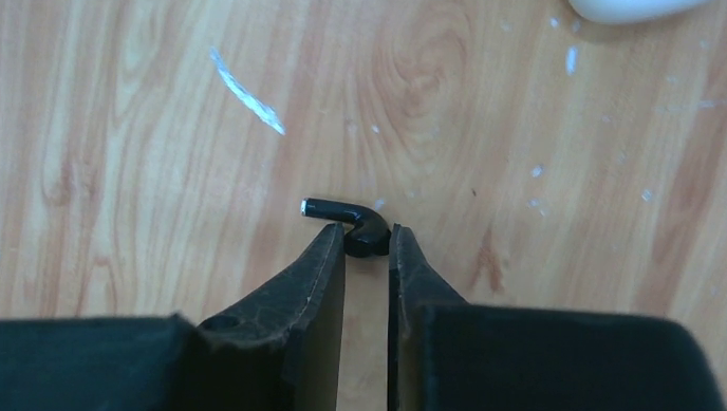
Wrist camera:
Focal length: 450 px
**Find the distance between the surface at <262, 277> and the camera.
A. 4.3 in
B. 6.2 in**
B

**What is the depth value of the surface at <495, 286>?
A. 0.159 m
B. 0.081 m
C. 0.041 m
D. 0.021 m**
A

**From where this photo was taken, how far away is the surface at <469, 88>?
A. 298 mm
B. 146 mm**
B

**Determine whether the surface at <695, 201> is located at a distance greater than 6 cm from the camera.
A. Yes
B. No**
A

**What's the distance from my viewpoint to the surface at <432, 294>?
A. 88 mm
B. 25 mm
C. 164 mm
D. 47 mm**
A

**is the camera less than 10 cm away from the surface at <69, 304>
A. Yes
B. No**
B

